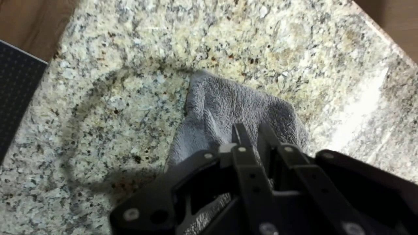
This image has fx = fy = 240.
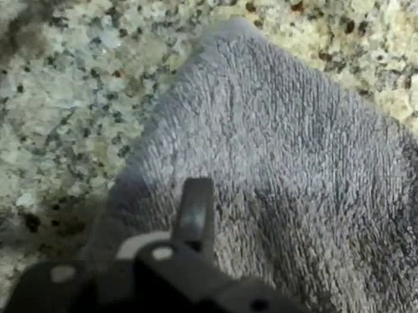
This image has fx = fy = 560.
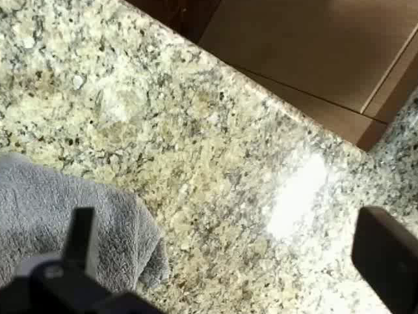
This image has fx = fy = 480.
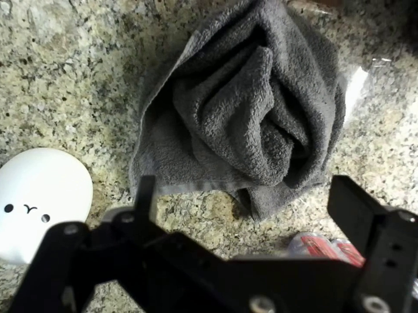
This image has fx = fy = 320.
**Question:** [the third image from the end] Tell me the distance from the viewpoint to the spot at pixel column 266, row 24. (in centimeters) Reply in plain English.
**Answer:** Approximately 26.8 cm.

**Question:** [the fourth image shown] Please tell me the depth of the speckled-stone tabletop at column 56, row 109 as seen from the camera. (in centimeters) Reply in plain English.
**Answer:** The speckled-stone tabletop at column 56, row 109 sits about 39.1 cm away.

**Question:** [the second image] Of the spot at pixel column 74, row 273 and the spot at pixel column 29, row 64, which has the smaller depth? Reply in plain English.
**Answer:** Looks like the spot at pixel column 74, row 273.

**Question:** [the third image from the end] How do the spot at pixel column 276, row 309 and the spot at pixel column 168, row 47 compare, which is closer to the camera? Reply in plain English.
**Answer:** That's the spot at pixel column 276, row 309.

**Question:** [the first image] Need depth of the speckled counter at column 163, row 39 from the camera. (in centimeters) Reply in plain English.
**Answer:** Roughly 27.0 cm.

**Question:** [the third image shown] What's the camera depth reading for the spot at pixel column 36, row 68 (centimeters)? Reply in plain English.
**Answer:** Looks like 41.2 cm.

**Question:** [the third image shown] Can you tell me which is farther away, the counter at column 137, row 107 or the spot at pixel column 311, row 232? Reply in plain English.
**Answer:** That's the spot at pixel column 311, row 232.

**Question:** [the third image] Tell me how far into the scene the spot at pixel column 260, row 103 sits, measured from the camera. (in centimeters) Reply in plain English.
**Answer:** It's 52.1 cm away.

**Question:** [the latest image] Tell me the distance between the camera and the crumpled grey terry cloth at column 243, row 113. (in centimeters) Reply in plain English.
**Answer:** It's about 32.6 cm away.

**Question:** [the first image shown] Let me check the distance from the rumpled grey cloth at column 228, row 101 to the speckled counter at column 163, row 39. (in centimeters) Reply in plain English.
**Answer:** Just about 10.1 cm.

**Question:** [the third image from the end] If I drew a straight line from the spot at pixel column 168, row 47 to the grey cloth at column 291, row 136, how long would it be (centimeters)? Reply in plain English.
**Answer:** About 7.4 cm.

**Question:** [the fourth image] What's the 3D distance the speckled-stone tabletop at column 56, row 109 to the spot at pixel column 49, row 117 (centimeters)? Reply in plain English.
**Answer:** Somewhere around 1.5 cm.

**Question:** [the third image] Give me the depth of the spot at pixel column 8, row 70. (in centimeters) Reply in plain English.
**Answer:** Roughly 40.3 cm.

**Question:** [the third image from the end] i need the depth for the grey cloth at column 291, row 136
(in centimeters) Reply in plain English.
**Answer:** Maybe 25.1 cm.

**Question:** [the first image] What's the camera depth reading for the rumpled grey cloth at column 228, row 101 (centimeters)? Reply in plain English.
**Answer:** The rumpled grey cloth at column 228, row 101 sits about 27.6 cm away.

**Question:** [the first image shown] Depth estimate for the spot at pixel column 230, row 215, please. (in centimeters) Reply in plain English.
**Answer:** The camera is 8.5 cm from the spot at pixel column 230, row 215.

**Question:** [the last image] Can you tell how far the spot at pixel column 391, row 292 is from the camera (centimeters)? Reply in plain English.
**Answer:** The camera is 7.5 cm from the spot at pixel column 391, row 292.

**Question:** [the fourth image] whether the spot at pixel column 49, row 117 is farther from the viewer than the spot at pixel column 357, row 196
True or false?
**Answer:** true

